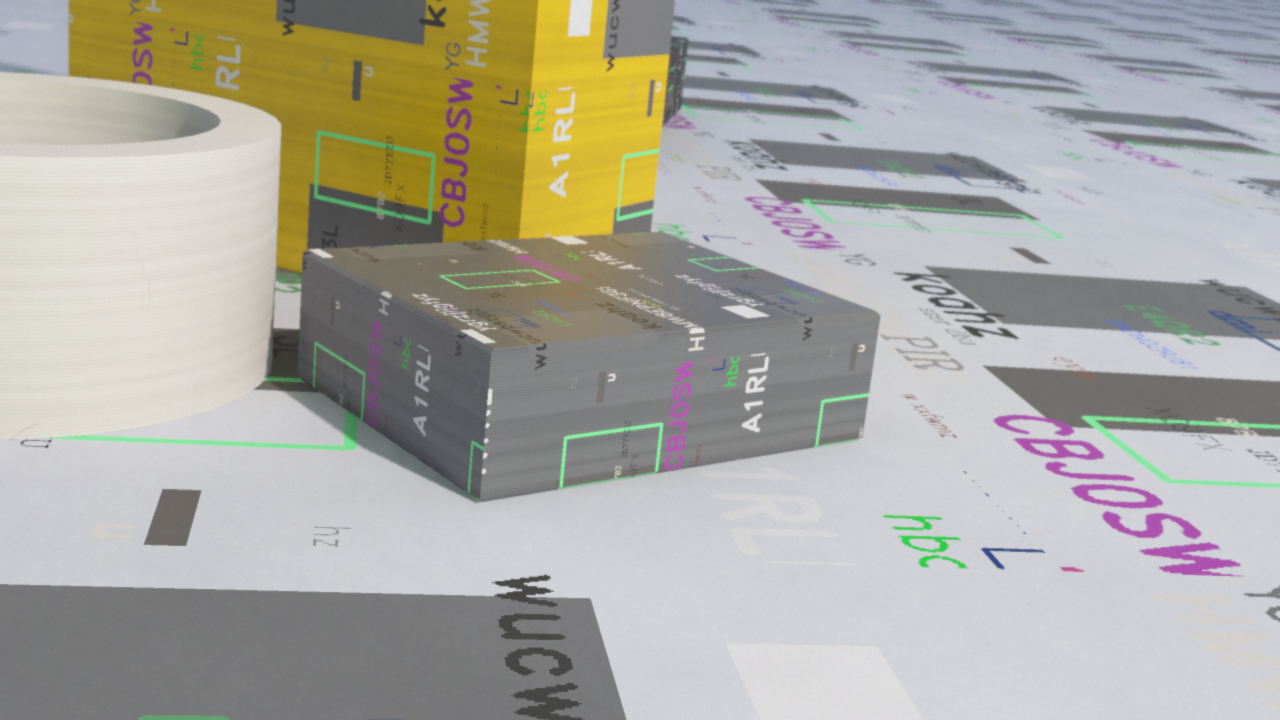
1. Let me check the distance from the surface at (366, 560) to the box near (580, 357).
0.052 metres
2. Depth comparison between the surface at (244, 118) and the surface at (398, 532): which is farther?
The surface at (244, 118)
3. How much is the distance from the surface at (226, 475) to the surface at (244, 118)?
0.085 metres
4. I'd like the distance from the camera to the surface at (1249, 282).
0.505 metres
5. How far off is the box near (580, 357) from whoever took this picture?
0.264 metres
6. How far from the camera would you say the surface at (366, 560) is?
0.235 metres
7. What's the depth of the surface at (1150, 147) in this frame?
0.823 metres
